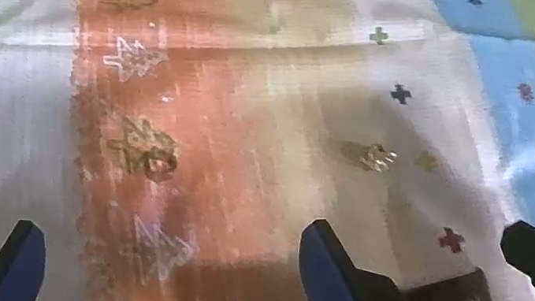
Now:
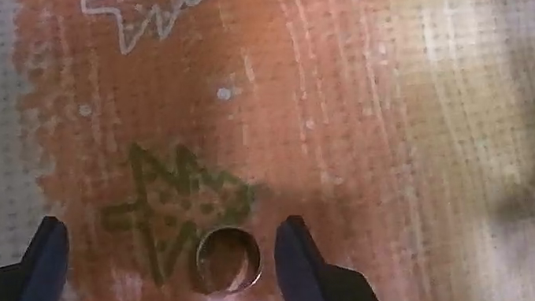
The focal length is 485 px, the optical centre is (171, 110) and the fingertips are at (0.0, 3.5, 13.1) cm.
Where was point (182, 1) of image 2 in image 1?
[150, 62]
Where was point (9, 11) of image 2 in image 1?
[70, 57]
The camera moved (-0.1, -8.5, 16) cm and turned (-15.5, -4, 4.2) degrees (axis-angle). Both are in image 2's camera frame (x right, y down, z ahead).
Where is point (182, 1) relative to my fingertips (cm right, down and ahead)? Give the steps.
In image 1: (150, 62)
Lens distortion: small
With the camera's turn undone = (150, 62) rotated by (15.5, 4, -4.2) degrees = (175, -77)
Shift in y = -77 − 1 = -78 px
Pixels from centre = -77 − 110 = -187 px
Depth = (focal length × move down − pixels from centre × move ahead) ÷ shift = (485 × (-8.5) − (-187) × 16) ÷ (-78) = (-4122.5 − (-2992)) ÷ (-78) = -1130.5 ÷ (-78) = 14.5 cm
Right of the camera = (x − centre x) × depth ÷ focal length = (182 − 171) × 14.5 ÷ 485 = 0.3 cm
Down from the camera = (y − centre y) × depth ÷ focal length = (1 − 110) × 14.5 ÷ 485 = -3.3 cm
Offset = (right, down, depth) − fingertips = (0.3, -3.3, 14.5) − (0.0, 3.5, 13.1) = (0.3, -6.8, 1.4) cm
Is that point where the fingertips would close? no
